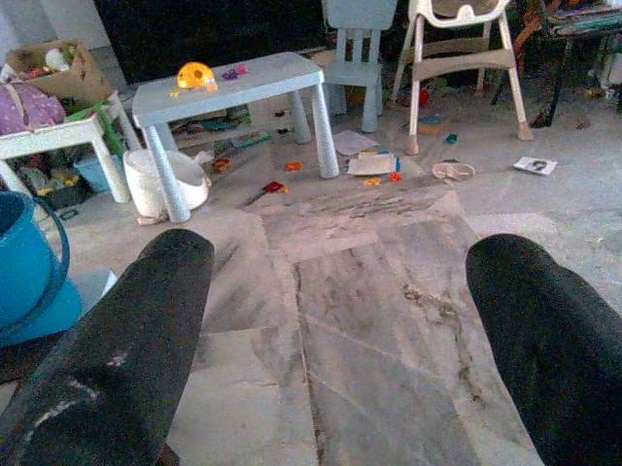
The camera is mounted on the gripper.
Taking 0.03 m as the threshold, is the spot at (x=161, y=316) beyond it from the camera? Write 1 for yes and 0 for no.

1

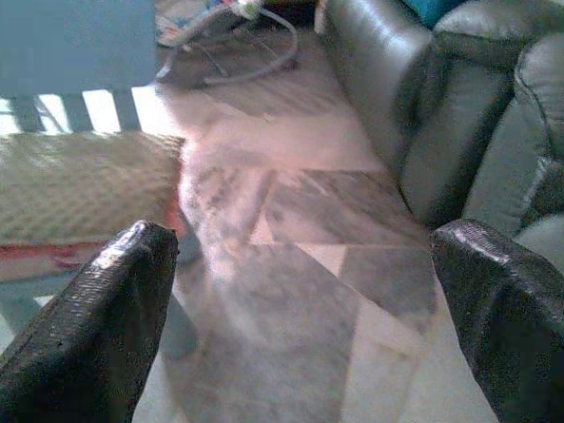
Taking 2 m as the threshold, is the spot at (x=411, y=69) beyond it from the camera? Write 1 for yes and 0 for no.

0

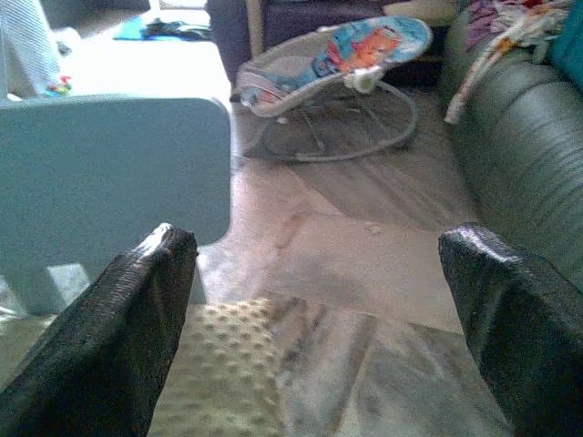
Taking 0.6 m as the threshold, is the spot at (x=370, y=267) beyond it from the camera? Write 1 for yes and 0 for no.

1

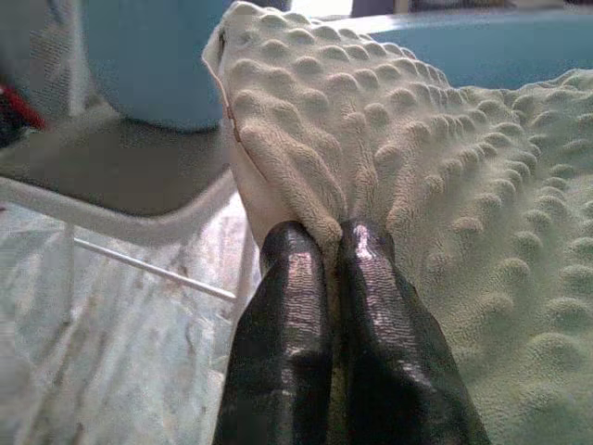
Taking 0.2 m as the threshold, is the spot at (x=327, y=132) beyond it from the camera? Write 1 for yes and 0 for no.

0

